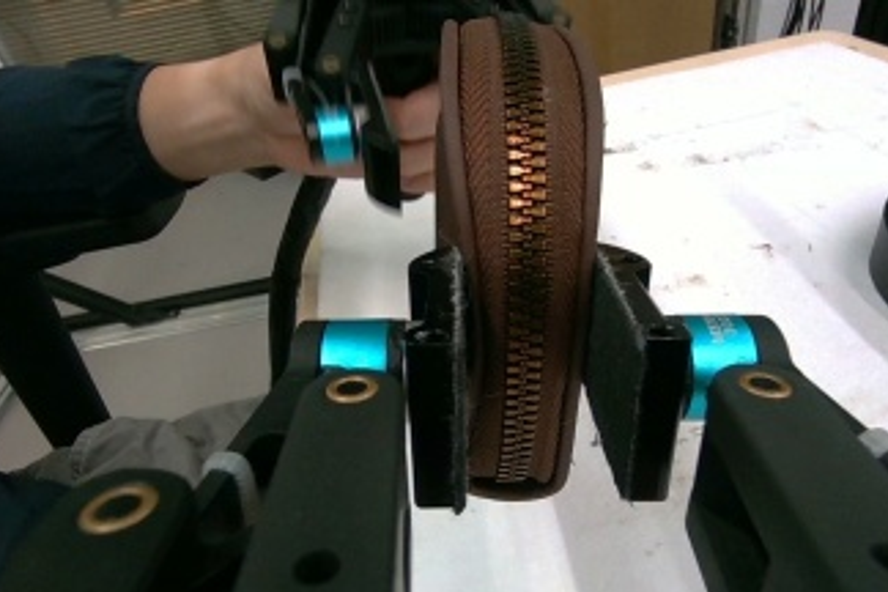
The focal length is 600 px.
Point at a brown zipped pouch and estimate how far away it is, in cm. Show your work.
Position in the image: (516, 248)
Endpoints: (462, 255), (593, 260)
Size in pixels = √((593 − 462)² + (260 − 255)²) = 131 px
Real size ≈ 2.4 cm
Distance from the camera = focal length × real size ÷ size in pixels = 600 × 2.4 ÷ 131 = 11.0 cm
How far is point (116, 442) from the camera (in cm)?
40.1
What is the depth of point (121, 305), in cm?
153.4
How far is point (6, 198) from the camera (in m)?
0.37
